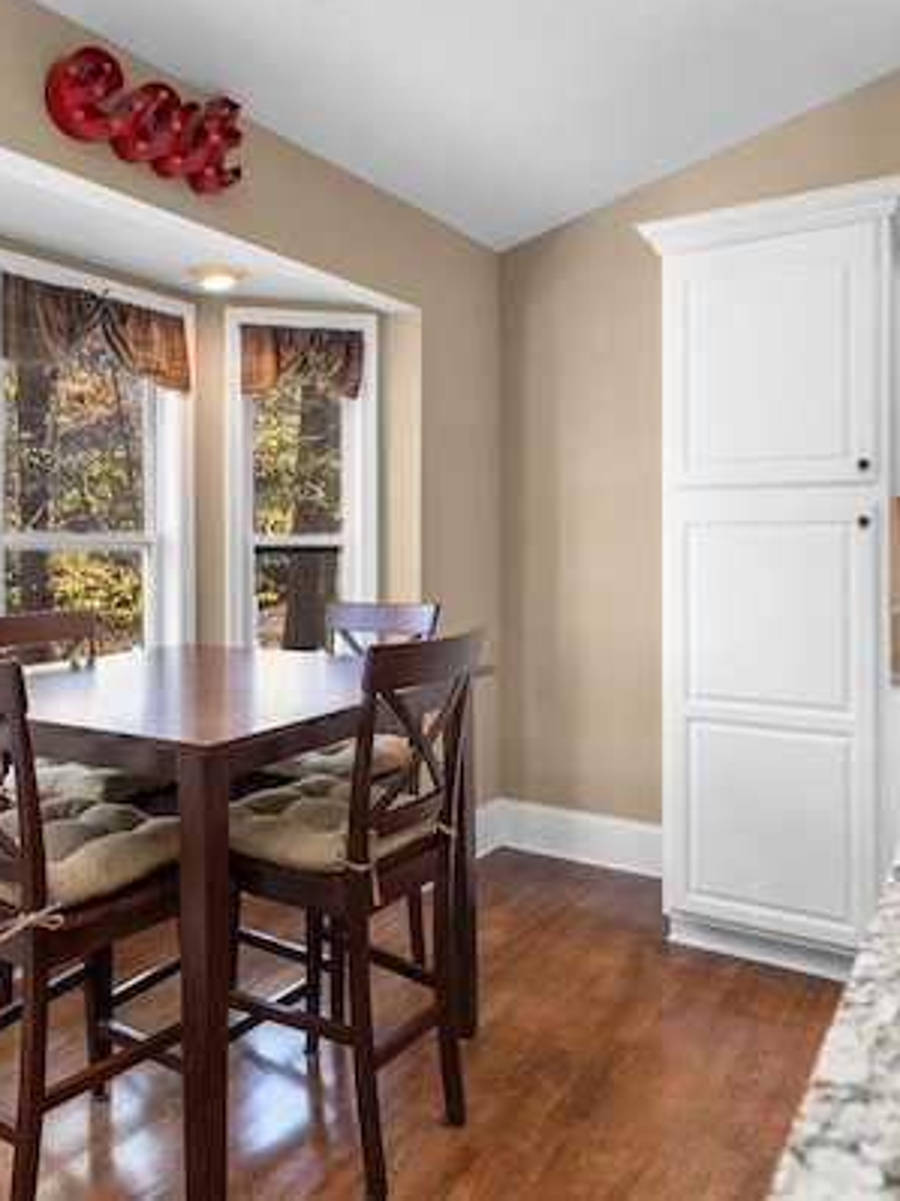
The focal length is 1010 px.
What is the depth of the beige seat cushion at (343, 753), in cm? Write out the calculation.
Edge pixels: (267, 767), (408, 761)
Actual size ≈ 36.0 cm
Size in the image = √((408 - 267)² + (767 - 761)²) = 141 px
Depth = focal length · actual size / size in the image = 1010 · 36.0 / 141 = 257.9 cm
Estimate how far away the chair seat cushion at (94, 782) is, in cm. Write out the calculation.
Edge pixels: (37, 776), (166, 787)
Actual size ≈ 31.2 cm
Size in the image = √((166 - 37)² + (787 - 776)²) = 129 px
Depth = focal length · actual size / size in the image = 1010 · 31.2 / 129 = 244.3 cm
